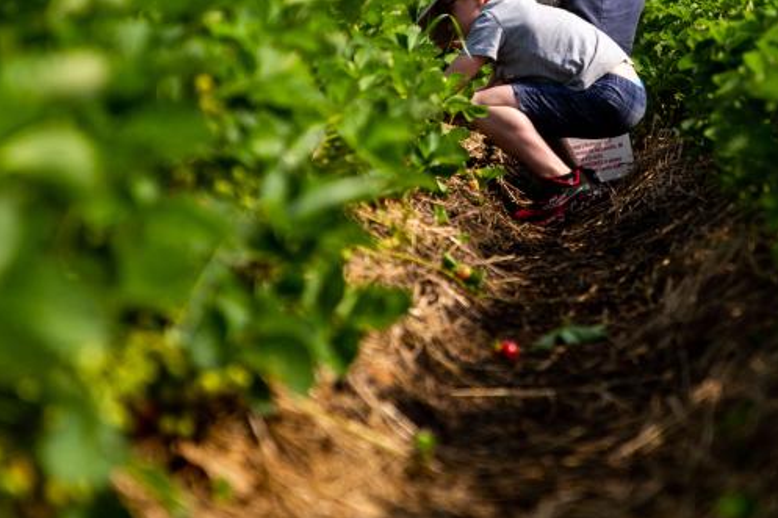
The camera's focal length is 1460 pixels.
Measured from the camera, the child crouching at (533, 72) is 3.48 metres away.
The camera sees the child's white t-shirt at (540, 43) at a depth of 3.45 metres.
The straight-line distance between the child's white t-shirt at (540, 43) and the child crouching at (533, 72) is 0.08 metres.
